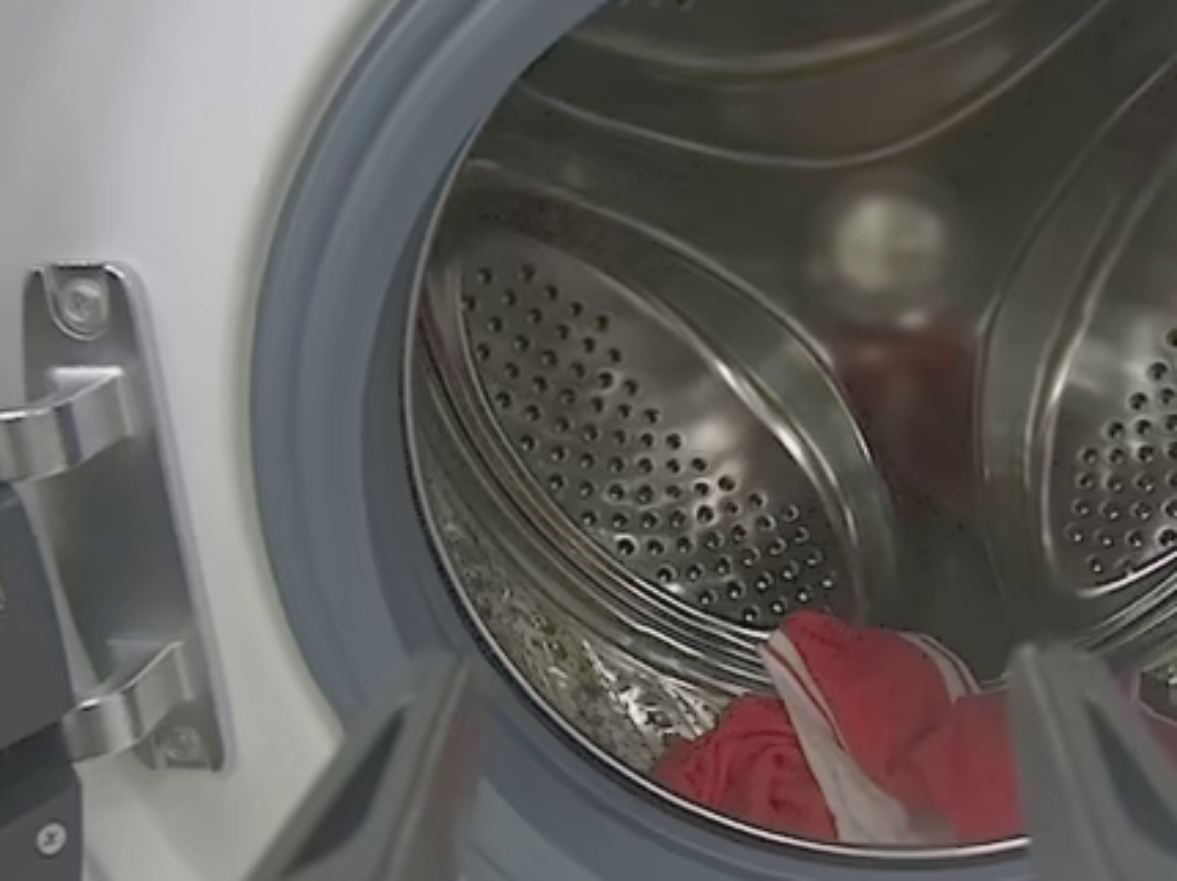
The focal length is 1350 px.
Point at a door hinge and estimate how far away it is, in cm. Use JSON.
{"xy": [80, 456], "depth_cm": 32.5}
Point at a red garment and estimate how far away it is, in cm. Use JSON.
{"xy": [728, 750], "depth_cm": 59.7}
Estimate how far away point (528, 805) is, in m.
0.404
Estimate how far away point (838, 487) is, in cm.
78.2
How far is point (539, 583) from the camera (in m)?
0.741
